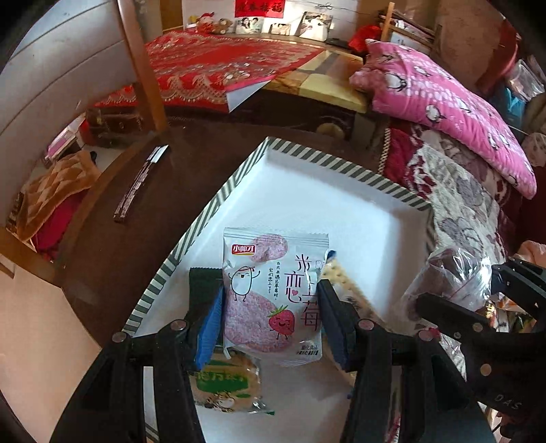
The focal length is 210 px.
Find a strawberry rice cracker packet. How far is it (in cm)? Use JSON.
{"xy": [273, 293], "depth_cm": 10.5}
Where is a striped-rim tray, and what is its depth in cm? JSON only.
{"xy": [341, 167], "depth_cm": 22.9}
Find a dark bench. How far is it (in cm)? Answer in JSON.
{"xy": [113, 259], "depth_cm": 18.9}
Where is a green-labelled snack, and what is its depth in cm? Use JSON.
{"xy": [224, 382], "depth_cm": 11.3}
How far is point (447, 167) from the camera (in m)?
0.31
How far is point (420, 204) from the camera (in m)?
0.20
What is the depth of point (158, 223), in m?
0.22
